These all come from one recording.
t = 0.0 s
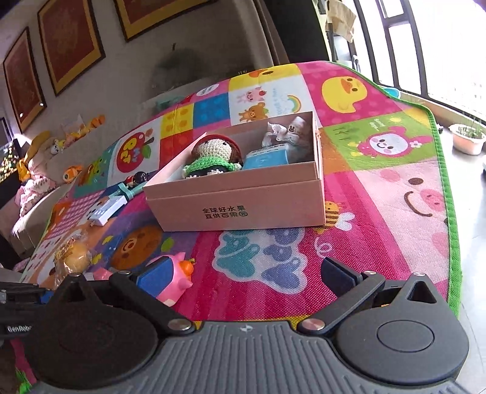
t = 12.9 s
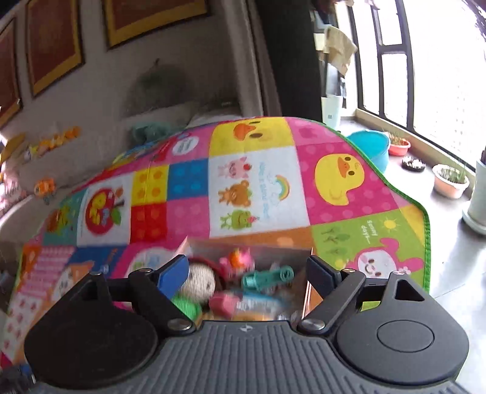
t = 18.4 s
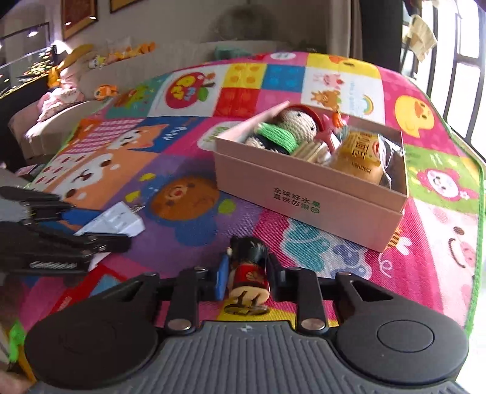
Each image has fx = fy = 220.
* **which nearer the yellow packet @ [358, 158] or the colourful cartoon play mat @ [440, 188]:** The yellow packet
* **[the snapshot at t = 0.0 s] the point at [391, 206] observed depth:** 8.1 inches
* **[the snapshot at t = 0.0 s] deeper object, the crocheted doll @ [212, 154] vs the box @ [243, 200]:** The crocheted doll
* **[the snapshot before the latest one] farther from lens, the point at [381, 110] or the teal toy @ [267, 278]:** The point at [381, 110]
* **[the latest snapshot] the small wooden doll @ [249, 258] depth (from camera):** 5.0 inches
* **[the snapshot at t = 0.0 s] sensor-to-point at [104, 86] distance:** 51.0 inches
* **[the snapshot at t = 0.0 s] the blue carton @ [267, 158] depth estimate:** 10.7 inches
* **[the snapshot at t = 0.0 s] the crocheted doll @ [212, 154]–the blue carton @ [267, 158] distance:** 3.0 inches
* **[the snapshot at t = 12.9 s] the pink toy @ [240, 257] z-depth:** 12.0 inches
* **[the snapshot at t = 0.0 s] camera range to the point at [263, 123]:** 14.2 inches
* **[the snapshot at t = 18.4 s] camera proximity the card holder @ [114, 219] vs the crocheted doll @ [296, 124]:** The card holder
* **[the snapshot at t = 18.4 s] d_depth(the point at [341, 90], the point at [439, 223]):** 9.0 inches
